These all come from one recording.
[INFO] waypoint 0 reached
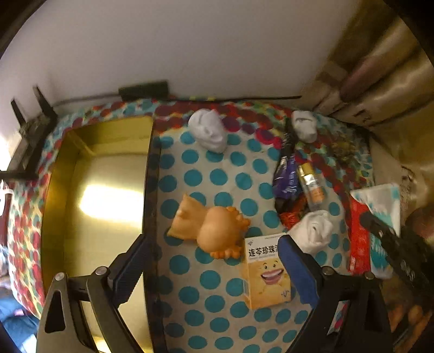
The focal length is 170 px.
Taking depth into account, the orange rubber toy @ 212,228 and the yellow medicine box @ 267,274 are 8.0 centimetres apart.
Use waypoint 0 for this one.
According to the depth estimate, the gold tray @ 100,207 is 18.7 centimetres from the camera.
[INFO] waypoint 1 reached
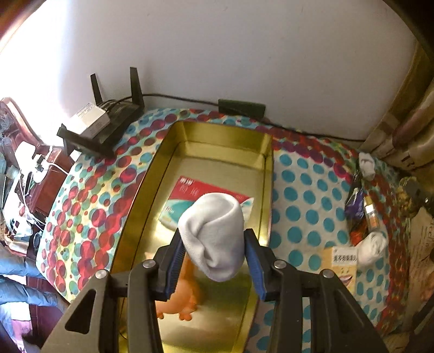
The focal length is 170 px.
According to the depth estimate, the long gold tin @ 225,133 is 24.8 centimetres from the camera.
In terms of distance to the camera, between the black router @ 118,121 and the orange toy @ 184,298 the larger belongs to the black router.
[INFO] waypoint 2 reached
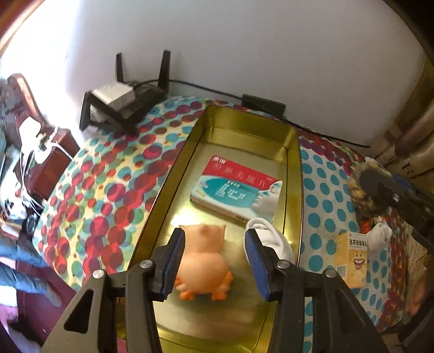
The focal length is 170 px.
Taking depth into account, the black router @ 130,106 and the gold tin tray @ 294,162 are 31.4 centimetres apart.
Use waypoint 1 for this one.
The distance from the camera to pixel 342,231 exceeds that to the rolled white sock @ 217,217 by 10.4 centimetres.
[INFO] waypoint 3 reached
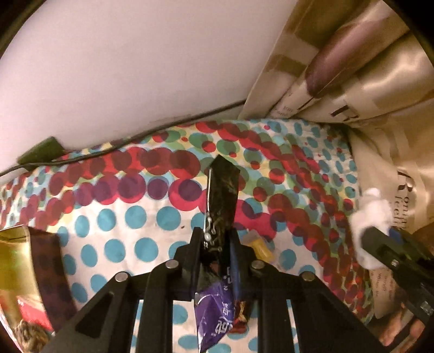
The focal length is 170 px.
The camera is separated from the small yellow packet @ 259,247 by 13.7 centimetres.
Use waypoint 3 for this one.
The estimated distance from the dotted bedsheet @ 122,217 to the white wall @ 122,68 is 14.8 centimetres.
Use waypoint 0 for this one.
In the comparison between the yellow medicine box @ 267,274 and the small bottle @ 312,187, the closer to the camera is the yellow medicine box.
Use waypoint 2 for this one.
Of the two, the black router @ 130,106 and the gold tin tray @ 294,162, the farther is the black router.
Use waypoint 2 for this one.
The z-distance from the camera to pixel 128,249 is 18.1 centimetres.
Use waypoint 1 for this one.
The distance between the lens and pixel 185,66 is 26.2 centimetres.
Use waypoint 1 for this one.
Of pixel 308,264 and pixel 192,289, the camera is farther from pixel 308,264.
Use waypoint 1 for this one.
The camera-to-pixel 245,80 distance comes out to 26.6 centimetres.
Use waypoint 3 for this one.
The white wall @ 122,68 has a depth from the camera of 10.9 centimetres.
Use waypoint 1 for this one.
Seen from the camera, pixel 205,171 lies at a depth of 25.6 centimetres.
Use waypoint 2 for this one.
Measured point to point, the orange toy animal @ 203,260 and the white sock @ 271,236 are 7.2 centimetres apart.
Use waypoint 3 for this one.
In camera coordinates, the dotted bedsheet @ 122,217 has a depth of 14.8 centimetres.
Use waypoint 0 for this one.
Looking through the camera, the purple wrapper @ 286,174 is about 20.6 centimetres away.
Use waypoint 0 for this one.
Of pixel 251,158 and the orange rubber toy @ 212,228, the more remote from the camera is pixel 251,158.
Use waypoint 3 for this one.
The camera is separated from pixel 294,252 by 16.4 centimetres.
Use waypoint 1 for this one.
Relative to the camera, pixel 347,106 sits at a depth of 23.1 centimetres.
